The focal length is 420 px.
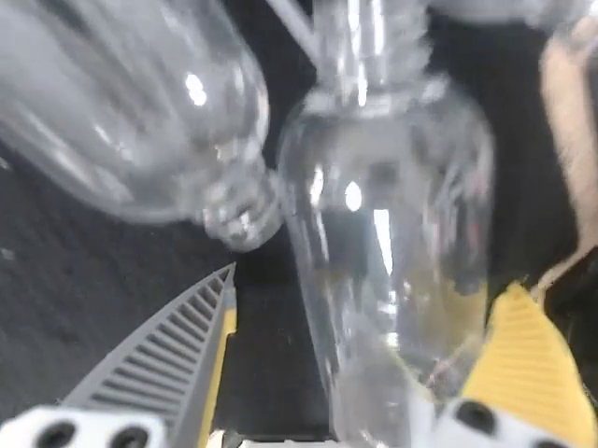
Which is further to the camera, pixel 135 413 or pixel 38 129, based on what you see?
pixel 38 129

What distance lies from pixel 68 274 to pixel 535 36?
0.15 metres

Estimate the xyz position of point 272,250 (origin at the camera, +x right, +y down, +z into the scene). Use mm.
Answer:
(-5, 9, 123)

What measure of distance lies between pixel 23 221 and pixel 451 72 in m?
0.13

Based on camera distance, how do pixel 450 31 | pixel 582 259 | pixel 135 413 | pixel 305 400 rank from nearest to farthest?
pixel 135 413, pixel 450 31, pixel 582 259, pixel 305 400

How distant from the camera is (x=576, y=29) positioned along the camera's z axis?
10.0cm

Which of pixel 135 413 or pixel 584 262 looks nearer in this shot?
pixel 135 413

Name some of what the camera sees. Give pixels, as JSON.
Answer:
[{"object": "clear plastic bottle", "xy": [392, 187]}]

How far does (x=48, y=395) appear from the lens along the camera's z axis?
160 mm

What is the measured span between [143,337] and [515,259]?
105mm

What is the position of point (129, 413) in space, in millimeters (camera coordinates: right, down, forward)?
(-29, 35, 78)

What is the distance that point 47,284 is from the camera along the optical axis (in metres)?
0.14

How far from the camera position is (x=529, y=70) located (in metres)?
0.10

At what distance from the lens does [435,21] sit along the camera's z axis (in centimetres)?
10.0

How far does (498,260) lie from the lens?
124 millimetres

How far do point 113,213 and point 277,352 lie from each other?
7.1cm

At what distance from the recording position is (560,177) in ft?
0.38

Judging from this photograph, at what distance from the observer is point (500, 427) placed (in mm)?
72
